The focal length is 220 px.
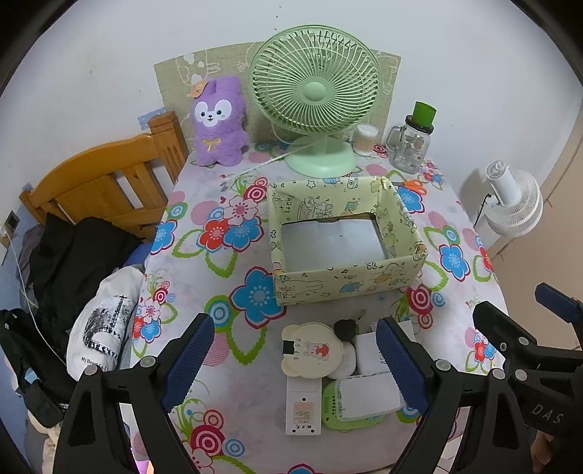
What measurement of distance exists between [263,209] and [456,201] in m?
0.482

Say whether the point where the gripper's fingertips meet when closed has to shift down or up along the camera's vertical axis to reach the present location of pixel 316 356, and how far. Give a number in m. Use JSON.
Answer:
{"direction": "down", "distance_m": 0.091}

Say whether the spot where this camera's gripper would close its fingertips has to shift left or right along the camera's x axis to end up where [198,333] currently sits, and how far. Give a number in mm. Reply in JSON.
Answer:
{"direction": "left", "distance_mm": 44}

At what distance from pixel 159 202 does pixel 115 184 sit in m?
0.190

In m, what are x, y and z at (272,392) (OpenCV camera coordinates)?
(-0.028, 0.184, 0.257)

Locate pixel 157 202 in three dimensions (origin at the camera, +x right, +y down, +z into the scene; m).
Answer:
(-0.472, -0.180, 0.656)

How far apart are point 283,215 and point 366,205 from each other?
0.147 metres

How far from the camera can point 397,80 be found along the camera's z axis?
1.319ft

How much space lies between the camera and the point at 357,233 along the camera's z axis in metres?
0.386

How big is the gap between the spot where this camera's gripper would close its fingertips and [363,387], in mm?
181

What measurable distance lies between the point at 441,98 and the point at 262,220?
2.046ft

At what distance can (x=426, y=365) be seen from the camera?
6.8 cm

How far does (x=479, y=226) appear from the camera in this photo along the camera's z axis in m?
0.659

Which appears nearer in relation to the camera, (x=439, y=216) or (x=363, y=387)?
(x=363, y=387)

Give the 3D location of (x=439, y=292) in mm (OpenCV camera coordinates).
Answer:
(256, 66, 330)

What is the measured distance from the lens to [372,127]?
0.490 meters

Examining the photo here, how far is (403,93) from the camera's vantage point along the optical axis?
0.433m

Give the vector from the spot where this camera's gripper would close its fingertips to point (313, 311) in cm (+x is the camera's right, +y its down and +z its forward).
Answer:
(2.9, 4.8, 18.9)

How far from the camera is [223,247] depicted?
381 mm

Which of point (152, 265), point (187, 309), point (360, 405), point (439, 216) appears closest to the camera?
point (360, 405)

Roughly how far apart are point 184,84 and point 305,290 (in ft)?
1.815

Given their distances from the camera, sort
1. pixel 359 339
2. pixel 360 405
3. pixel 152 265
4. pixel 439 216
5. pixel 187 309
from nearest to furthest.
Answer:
pixel 360 405 → pixel 359 339 → pixel 187 309 → pixel 152 265 → pixel 439 216

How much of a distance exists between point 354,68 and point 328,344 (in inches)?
15.27

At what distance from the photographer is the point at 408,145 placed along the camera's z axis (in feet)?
1.442

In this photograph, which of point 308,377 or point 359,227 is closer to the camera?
point 308,377

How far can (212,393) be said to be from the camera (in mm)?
252

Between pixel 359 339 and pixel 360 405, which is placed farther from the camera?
pixel 359 339
